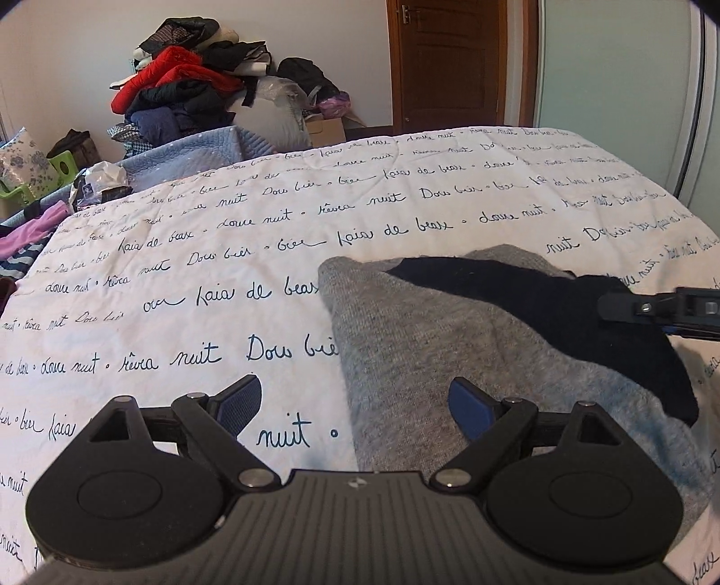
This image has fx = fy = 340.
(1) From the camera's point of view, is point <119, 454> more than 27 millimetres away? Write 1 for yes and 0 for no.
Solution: 1
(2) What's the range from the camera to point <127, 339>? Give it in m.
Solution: 0.241 metres
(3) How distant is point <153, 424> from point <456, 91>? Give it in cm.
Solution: 254.0 centimetres
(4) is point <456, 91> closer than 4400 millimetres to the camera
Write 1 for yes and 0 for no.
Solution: 1
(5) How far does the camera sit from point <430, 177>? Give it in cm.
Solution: 39.8 centimetres
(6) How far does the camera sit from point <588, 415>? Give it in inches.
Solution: 2.9 inches
